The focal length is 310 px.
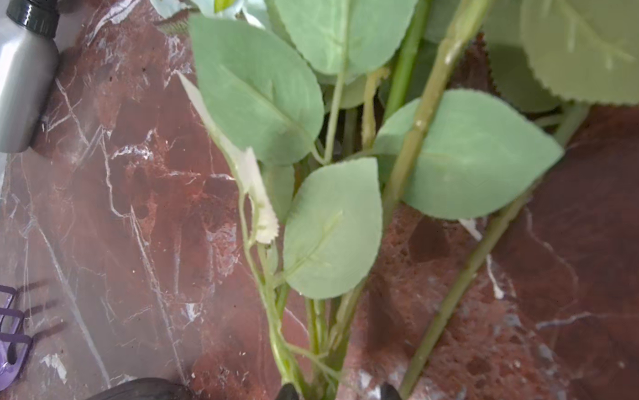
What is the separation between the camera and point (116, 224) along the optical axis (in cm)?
23.1

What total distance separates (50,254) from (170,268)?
0.182 m

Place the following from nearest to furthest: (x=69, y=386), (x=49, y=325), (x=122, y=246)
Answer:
1. (x=122, y=246)
2. (x=69, y=386)
3. (x=49, y=325)

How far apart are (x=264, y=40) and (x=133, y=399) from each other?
0.162 meters

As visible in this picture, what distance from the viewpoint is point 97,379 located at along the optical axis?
0.740ft

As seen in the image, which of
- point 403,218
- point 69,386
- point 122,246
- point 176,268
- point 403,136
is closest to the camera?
point 403,136

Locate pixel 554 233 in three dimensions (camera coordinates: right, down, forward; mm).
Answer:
(72, 10, 89)

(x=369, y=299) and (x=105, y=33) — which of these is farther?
(x=105, y=33)

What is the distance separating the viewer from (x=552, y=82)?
7.1 centimetres

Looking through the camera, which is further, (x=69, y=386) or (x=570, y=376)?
(x=69, y=386)

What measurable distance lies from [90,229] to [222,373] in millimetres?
173

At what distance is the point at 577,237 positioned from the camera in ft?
0.283

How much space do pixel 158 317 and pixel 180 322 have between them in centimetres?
2.3

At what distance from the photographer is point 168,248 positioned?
19.4 cm

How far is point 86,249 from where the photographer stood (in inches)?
9.98

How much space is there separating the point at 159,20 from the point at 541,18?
0.231 m

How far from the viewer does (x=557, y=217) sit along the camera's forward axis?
0.090 m

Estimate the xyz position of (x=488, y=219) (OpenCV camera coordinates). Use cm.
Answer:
(5.6, 0.6, 10.0)

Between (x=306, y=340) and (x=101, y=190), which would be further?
(x=101, y=190)

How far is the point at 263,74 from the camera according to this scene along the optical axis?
0.087m

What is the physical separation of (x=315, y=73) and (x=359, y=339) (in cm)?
9.2

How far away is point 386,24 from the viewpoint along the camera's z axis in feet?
0.250

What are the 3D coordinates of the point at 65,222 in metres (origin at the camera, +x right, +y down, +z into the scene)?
(-0.221, 0.020, 0.279)
